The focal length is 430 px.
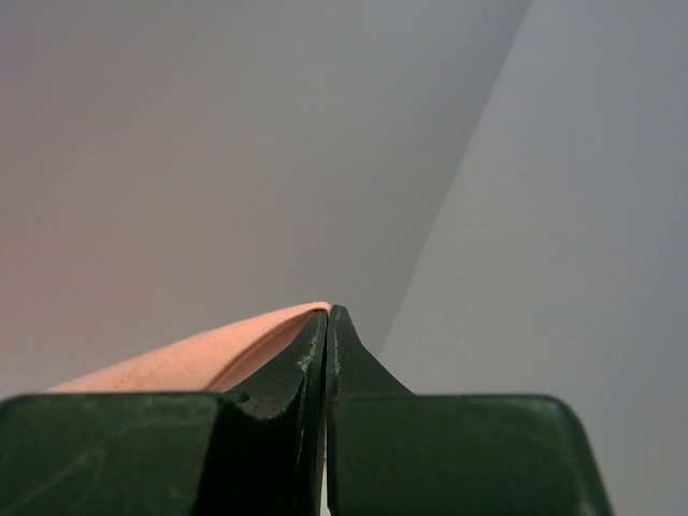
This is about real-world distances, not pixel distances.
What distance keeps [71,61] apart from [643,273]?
21.29 inches

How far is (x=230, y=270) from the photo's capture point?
22.70 inches

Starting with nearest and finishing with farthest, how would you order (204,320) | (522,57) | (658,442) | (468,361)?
(658,442) → (522,57) → (468,361) → (204,320)

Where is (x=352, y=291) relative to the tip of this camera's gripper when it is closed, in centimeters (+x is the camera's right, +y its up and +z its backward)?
(1.4, -2.8, -50.6)

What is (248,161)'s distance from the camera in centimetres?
49.8

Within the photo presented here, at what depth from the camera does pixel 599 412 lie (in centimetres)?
37.2

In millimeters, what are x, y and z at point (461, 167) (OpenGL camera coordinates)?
(154, 125, -564)

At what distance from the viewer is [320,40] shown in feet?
1.452

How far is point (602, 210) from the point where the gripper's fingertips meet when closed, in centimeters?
32.7

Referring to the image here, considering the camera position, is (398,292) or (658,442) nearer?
(658,442)

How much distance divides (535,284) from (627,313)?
10.0cm

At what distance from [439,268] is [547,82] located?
0.884 ft

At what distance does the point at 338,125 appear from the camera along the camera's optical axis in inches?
19.67

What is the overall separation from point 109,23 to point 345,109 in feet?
0.806

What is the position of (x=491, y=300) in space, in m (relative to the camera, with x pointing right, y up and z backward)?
(0.173, -0.047, -0.503)

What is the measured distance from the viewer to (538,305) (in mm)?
438

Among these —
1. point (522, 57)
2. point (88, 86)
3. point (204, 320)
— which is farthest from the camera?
point (204, 320)

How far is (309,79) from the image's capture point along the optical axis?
0.461m

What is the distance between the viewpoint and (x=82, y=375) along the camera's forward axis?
23.91 inches

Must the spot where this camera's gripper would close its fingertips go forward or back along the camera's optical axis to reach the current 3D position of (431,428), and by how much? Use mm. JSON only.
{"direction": "back", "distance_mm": 117}

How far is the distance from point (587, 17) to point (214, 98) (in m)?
0.374

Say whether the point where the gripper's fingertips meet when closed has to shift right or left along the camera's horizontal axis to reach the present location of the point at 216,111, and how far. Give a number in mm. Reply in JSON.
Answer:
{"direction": "left", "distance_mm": 134}

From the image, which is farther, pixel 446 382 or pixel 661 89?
pixel 446 382

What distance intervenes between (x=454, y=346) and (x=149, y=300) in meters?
0.413

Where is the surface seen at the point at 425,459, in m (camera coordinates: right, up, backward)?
(0.006, -0.015, -0.031)

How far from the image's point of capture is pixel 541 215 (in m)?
0.437

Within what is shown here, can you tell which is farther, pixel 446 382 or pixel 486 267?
pixel 446 382
